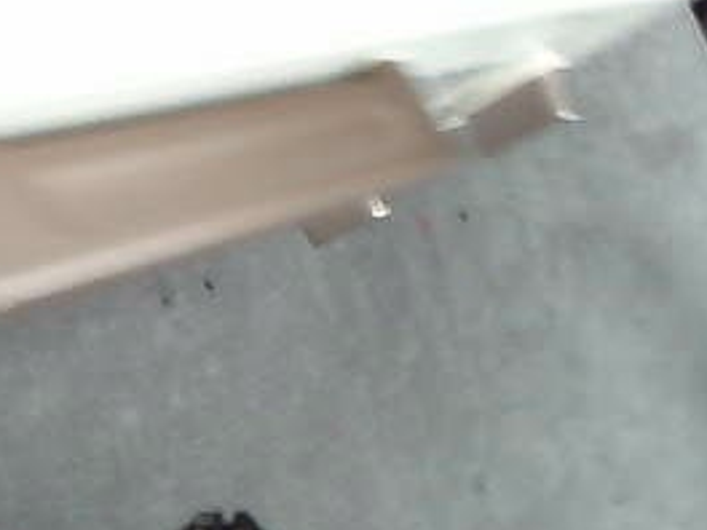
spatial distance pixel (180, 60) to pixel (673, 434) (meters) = 0.55
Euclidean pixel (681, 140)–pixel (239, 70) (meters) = 0.69
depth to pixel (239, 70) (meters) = 0.21
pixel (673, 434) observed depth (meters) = 0.69
